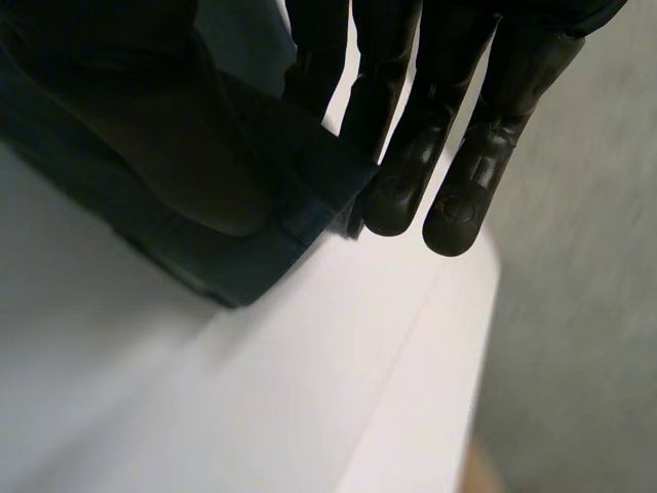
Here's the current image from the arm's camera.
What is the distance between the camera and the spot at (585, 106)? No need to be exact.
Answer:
57 cm
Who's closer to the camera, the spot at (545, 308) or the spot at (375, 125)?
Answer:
the spot at (375, 125)
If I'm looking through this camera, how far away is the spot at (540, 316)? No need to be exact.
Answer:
74 cm
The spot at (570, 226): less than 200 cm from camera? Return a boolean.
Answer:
true
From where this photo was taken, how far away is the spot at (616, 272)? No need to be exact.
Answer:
65 cm
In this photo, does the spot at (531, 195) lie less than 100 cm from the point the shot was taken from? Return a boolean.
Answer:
true
